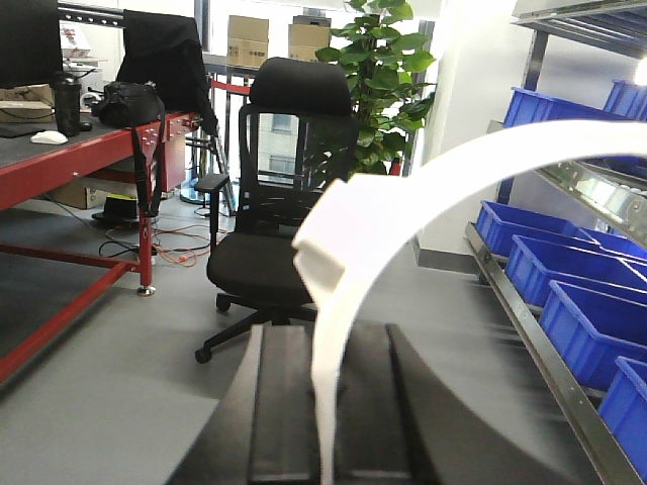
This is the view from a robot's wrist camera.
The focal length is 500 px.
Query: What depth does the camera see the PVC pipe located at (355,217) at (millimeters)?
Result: Maybe 95 mm.
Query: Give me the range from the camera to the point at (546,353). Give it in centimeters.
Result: Depth: 150 cm.
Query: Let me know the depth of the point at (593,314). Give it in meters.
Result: Roughly 1.58 m.
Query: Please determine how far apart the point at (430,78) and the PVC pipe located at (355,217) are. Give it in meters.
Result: 3.24 m or so.
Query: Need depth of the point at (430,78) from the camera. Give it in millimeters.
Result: Approximately 3127 mm.
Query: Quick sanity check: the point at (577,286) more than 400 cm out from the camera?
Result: No
